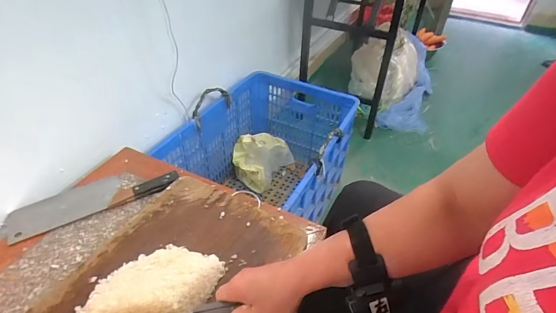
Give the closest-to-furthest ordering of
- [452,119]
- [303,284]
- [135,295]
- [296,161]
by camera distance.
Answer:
[303,284] < [135,295] < [296,161] < [452,119]

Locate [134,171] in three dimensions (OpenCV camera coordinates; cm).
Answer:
(-31.4, 3.2, 72.3)

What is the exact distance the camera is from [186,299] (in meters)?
0.44

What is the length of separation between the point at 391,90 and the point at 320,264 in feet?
5.42

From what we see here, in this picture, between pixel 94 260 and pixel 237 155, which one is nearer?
pixel 94 260

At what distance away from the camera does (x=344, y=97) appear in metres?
1.19

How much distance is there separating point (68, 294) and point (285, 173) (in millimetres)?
954

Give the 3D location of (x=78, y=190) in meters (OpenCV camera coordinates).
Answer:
(-0.396, 0.068, 0.658)

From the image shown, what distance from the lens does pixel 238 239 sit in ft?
1.82

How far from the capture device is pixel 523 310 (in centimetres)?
18.7

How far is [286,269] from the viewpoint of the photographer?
35.4cm

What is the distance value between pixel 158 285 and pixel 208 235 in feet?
0.42

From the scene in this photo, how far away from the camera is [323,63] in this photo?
2.14 meters

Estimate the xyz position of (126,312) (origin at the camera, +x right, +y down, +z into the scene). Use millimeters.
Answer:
(-197, 202, 429)

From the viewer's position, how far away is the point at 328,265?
34.2 centimetres

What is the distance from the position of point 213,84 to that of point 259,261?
1.59 m

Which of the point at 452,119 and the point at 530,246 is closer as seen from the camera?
the point at 530,246

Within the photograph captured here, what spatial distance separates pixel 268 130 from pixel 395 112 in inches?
30.28

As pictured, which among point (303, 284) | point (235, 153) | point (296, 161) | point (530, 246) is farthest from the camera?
point (296, 161)

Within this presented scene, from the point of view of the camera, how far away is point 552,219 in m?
0.19

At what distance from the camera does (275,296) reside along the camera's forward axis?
0.34 meters

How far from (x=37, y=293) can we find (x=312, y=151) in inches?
40.81

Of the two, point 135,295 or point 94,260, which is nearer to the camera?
point 135,295
